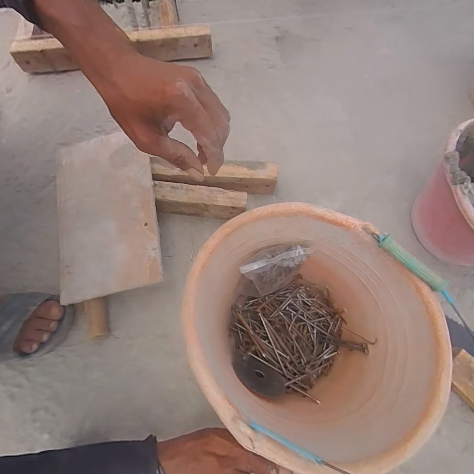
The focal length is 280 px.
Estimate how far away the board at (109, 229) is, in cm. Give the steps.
Edge pixels: (99, 136), (114, 294)
Physical span ≈ 28.0 cm
Span in pixels = √((114 - 99)² + (294 - 136)²) = 159 px
Distance = focal length × physical span / span in pixels = 280 × 28.0 / 159 = 49.3 cm
